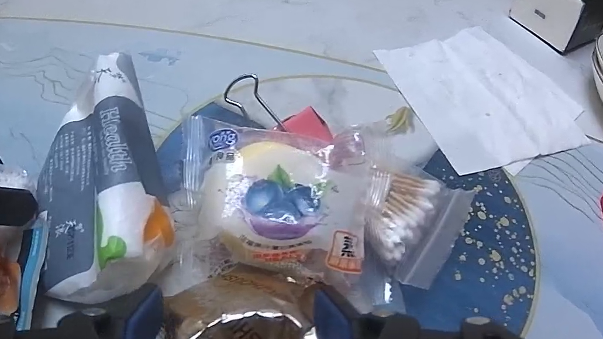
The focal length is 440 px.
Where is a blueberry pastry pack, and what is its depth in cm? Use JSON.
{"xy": [277, 197], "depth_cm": 18.8}
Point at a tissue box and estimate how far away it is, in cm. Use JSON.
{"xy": [566, 15], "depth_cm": 35.2}
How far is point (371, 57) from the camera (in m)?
0.35
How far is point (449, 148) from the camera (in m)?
0.28
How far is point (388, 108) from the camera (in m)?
0.30
